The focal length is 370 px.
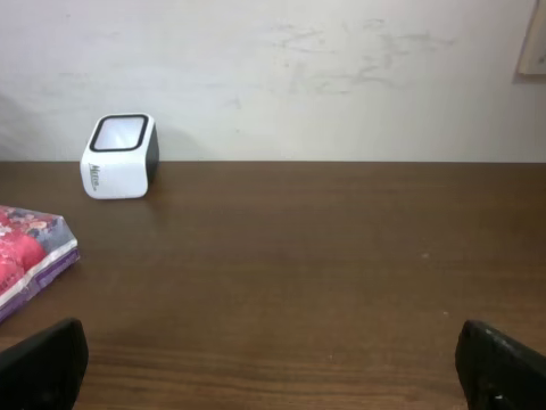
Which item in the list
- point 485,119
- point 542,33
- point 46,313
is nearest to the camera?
point 46,313

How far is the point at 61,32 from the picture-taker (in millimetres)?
547

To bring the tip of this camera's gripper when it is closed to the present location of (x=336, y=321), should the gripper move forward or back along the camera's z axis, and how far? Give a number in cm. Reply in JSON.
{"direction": "forward", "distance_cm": 22.5}

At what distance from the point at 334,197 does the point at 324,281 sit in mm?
178

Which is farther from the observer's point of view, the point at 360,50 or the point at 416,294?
the point at 360,50

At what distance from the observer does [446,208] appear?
19.04 inches

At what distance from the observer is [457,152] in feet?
1.998

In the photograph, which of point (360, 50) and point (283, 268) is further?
point (360, 50)

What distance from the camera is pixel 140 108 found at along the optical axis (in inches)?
23.63

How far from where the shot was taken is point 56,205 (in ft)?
1.669

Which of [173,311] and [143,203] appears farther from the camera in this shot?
[143,203]

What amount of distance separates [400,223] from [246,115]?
297mm

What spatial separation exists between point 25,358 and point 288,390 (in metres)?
0.227

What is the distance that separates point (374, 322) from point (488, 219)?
247mm

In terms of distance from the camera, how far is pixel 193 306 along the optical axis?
33.7 cm

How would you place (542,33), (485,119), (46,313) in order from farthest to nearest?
(485,119) → (542,33) → (46,313)

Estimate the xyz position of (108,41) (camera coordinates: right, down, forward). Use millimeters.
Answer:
(-249, -247, 551)

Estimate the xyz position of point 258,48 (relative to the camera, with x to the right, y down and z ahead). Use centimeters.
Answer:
(-2.1, -23.2, 54.6)

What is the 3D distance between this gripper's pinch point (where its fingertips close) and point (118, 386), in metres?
0.228

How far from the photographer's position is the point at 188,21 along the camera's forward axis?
0.532 m

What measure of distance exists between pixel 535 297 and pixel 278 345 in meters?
0.243

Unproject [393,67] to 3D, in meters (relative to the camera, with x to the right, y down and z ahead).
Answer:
(0.179, -0.204, 0.549)

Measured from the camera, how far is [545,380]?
6.6cm

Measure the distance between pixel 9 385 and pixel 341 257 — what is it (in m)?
0.352

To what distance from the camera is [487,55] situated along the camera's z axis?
53.3cm

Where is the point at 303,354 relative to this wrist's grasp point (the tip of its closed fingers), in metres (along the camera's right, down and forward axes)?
(0.025, 0.083, 0.196)

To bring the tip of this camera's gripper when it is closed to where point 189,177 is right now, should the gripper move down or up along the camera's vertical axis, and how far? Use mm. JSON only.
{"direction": "up", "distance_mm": 78}
